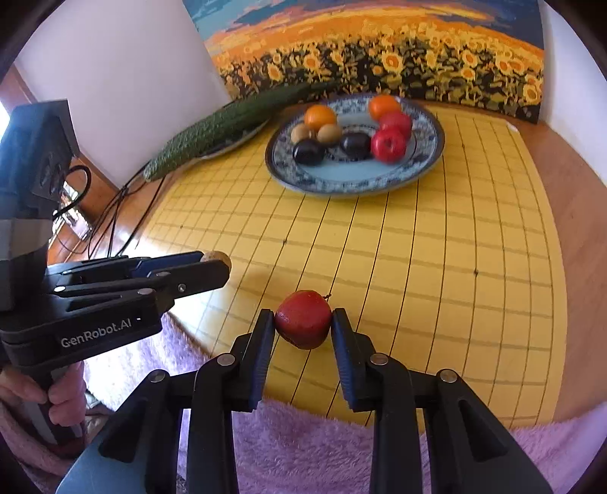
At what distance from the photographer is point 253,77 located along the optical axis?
0.286 m

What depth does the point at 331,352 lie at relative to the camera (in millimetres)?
131

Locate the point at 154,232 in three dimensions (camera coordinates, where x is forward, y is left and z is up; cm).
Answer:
(26.2, 20.0, 3.0)

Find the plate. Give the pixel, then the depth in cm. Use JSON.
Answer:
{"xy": [409, 166], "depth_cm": 16.9}

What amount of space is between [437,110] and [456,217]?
168mm

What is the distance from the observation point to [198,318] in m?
0.174

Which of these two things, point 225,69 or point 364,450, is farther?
point 225,69

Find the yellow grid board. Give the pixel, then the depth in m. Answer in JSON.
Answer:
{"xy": [417, 266], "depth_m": 0.139}

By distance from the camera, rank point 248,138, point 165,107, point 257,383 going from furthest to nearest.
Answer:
1. point 165,107
2. point 248,138
3. point 257,383

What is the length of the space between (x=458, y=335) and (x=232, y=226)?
0.203 m

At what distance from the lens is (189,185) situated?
28.4 centimetres

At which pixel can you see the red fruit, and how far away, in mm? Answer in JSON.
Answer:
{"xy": [302, 318], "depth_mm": 108}

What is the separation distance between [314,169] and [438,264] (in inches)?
5.30

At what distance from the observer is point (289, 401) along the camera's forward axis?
123 millimetres

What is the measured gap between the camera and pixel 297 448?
87mm

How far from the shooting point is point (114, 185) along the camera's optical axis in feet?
1.323

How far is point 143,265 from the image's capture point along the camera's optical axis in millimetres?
133

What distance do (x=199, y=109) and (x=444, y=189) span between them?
45.9cm

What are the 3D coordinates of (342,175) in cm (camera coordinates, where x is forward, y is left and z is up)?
(19.0, -3.2, 6.8)

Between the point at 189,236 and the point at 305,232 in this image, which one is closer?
the point at 305,232
